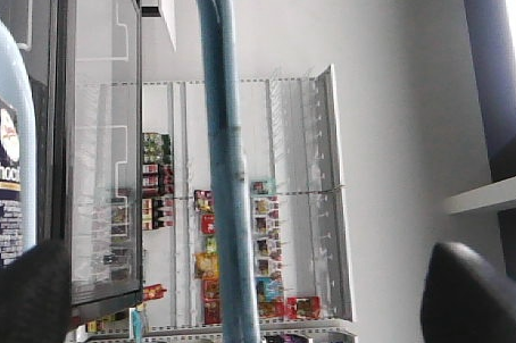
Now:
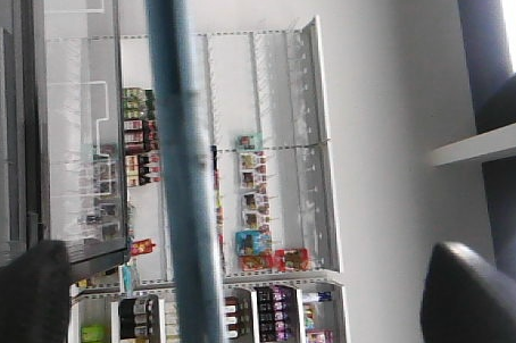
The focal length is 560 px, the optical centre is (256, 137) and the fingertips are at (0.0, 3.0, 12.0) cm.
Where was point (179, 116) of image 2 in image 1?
[225, 145]
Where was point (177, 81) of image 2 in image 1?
[225, 118]
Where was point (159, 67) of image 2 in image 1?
[211, 106]
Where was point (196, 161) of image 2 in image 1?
[237, 177]
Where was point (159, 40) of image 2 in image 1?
[211, 84]
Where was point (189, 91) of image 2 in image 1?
[234, 126]
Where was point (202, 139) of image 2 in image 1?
[242, 161]
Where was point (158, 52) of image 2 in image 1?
[210, 94]
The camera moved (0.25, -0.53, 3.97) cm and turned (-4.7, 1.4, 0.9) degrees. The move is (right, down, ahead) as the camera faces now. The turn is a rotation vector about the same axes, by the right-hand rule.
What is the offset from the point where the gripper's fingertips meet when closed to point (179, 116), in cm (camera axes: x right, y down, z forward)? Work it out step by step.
In image 1: (225, 145)
Lens distortion: small
With the camera's turn undone = (225, 145) rotated by (4.7, -1.4, -0.9) degrees = (211, 100)
Shift in x = 211 - 179 = 32 px
Pixels from centre = 211 - 256 = -45 px
Depth = (focal length × move right - pixels from centre × move ahead) / shift = (560 × 0.25 - (-45) × 3.97) / 32 = (140 - (-178.65)) / 32 = 318.65 / 32 = 10.0 cm
Right of the camera = (x - centre x) × depth / focal length = (179 - 256) × 10.0 / 560 = -1.4 cm
Down from the camera = (y - centre y) × depth / focal length = (116 - 137) × 10.0 / 560 = -0.4 cm
From the fingertips = (right, down, depth) - fingertips = (-1.4, -0.4, 10.0) - (0.0, 3.0, 12.0) = (-1.4, -3.4, -2.0) cm
Between the fingers? no
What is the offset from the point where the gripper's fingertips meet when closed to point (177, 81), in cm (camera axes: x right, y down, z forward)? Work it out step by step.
In image 1: (225, 118)
Lens distortion: small
With the camera's turn undone = (225, 118) rotated by (4.7, -1.4, -0.9) degrees = (210, 72)
Shift in x = 210 - 177 = 33 px
Pixels from centre = 210 - 256 = -46 px
Depth = (focal length × move right - pixels from centre × move ahead) / shift = (560 × 0.25 - (-46) × 3.97) / 33 = (140 - (-182.62)) / 33 = 322.62 / 33 = 9.8 cm
Right of the camera = (x - centre x) × depth / focal length = (177 - 256) × 9.8 / 560 = -1.4 cm
Down from the camera = (y - centre y) × depth / focal length = (81 - 137) × 9.8 / 560 = -1.0 cm
From the fingertips = (right, down, depth) - fingertips = (-1.4, -1.0, 9.8) - (0.0, 3.0, 12.0) = (-1.4, -4.0, -2.2) cm
Between the fingers? no
